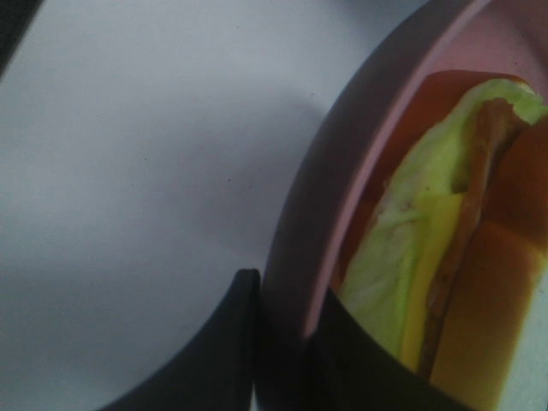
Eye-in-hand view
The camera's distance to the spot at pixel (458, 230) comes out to 119 mm.
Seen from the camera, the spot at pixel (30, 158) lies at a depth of 197 mm.
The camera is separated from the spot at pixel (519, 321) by 111 mm.
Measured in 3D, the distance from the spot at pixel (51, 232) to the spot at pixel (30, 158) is 37 mm.
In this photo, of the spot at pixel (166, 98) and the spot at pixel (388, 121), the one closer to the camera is the spot at pixel (388, 121).
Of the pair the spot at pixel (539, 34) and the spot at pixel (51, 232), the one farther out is the spot at pixel (51, 232).
